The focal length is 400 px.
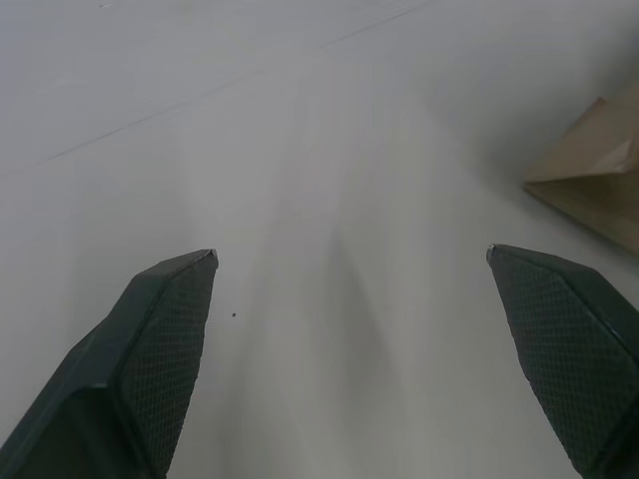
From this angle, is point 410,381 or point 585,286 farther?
point 410,381

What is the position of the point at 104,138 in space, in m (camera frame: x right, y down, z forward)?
(-0.134, -0.062, 0.240)

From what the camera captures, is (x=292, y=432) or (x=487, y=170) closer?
(x=292, y=432)

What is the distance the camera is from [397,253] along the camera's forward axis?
0.17 metres

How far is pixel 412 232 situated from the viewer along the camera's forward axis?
181mm

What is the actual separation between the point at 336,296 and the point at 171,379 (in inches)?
4.08

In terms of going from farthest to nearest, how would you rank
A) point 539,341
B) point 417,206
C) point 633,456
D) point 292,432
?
1. point 417,206
2. point 292,432
3. point 539,341
4. point 633,456

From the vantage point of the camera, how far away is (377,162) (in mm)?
205

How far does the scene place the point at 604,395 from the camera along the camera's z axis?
6.1cm

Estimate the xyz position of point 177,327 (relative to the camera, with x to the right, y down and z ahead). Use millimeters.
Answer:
(-27, 17, 73)

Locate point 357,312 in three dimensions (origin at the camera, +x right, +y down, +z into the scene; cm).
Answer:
(1.6, 3.1, 16.3)

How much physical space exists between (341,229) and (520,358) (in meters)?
0.11

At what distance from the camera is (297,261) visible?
0.584ft

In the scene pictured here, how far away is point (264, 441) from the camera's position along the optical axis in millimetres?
132

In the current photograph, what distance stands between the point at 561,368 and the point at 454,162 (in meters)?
0.15

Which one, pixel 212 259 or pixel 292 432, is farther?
pixel 292 432

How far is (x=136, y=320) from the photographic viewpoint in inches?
2.48

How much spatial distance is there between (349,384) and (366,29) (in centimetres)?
24.6

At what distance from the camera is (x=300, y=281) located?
17.2 centimetres

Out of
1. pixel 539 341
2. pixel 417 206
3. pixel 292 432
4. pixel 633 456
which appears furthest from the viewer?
pixel 417 206

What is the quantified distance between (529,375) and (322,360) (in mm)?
85

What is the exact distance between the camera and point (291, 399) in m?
0.14
